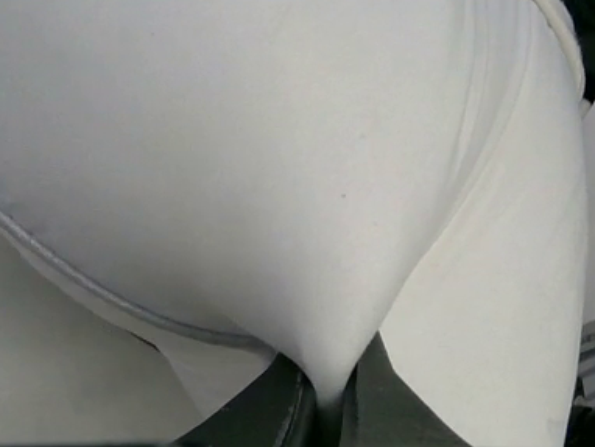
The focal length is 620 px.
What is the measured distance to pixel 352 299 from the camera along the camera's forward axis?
11.6 centimetres

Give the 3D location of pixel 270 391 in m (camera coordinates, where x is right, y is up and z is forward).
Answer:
(-0.004, -0.027, 0.096)

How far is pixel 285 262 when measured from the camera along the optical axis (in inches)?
4.68

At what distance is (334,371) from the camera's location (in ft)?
0.341

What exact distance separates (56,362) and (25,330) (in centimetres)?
2.5

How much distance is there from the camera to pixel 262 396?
9.4cm

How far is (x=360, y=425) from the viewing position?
81 mm

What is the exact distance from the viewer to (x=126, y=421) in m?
0.386

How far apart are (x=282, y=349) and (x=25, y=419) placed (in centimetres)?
29.2

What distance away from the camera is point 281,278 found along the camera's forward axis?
0.389 ft

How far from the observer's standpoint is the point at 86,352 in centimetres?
37.8

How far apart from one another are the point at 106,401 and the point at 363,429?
0.336 metres

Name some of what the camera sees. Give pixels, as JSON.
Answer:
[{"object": "white pillow", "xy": [259, 111]}]

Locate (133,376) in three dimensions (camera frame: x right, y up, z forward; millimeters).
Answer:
(-102, -96, 391)
